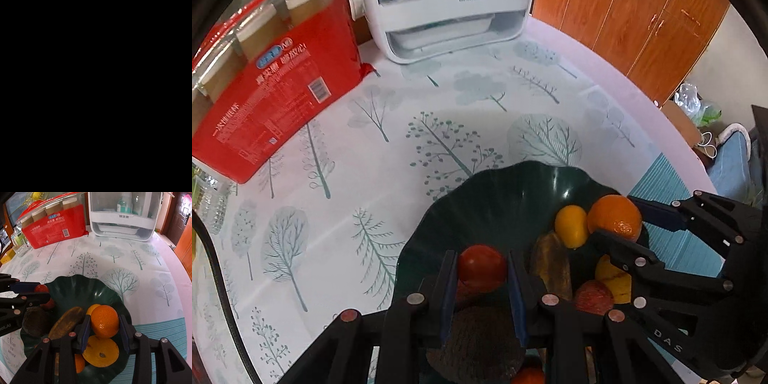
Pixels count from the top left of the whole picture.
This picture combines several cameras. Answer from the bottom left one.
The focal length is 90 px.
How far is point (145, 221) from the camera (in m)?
0.21
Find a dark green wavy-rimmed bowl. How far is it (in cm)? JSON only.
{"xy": [78, 286], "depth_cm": 18.6}
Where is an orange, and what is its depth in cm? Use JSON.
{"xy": [104, 322], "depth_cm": 10.3}
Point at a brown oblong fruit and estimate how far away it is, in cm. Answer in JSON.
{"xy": [67, 322], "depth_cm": 13.0}
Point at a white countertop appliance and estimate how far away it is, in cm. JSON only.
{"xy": [124, 221], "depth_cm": 22.7}
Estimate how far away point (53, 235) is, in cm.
27.5
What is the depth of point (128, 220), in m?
0.22
